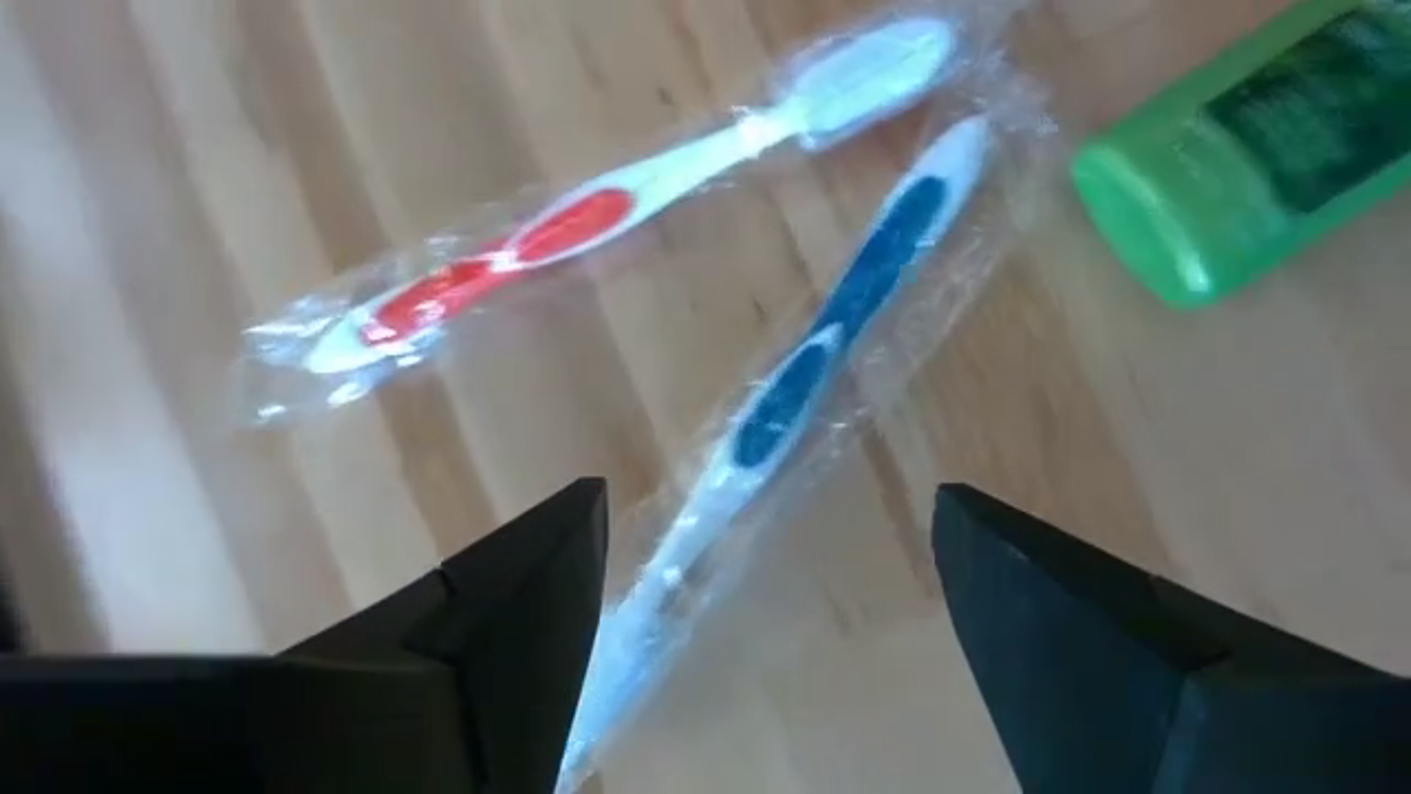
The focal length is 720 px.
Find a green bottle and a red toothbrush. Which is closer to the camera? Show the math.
Green bottle: at (1246, 133), depth ≈ 11.9 cm
Red toothbrush: at (554, 230), depth ≈ 15.5 cm
Compare the depths: 11.9 < 15.5
Closer: green bottle
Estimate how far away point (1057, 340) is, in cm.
14.5
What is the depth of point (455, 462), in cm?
16.6
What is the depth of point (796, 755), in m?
0.152
